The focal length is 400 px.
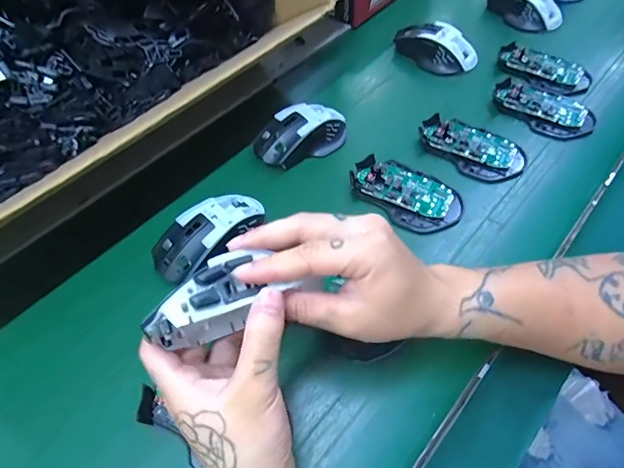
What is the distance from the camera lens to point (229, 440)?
21.4 cm

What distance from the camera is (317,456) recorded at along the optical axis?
11.59 inches

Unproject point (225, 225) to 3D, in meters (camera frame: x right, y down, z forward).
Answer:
(-0.080, -0.008, 0.372)

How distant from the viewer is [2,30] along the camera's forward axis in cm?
38.1

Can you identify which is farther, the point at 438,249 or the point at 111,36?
the point at 111,36

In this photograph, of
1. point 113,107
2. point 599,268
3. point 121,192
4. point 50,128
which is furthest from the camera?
point 121,192

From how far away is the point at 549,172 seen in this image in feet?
1.440

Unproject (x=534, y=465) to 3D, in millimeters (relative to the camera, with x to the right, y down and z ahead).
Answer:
(221, 230, 396)

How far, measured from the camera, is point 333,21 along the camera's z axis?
0.607 meters

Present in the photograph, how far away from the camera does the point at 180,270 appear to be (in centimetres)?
36.4

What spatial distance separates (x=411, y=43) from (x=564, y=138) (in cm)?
22.9

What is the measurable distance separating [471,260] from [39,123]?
42.1 cm

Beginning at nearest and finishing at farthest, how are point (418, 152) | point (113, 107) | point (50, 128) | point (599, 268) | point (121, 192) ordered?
point (599, 268)
point (50, 128)
point (113, 107)
point (418, 152)
point (121, 192)

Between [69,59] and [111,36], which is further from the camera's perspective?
[111,36]

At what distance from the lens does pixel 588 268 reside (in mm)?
293

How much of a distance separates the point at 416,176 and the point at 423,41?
22.3 centimetres

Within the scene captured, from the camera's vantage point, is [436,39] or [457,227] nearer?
[457,227]

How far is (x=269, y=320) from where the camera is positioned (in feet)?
0.739

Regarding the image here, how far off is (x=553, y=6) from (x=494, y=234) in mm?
420

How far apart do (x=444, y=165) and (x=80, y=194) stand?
414 millimetres

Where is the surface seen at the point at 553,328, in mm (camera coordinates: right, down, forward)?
(169, 66, 279)

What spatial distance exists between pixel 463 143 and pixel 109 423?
448 millimetres

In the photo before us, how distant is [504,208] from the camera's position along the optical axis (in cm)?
41.1
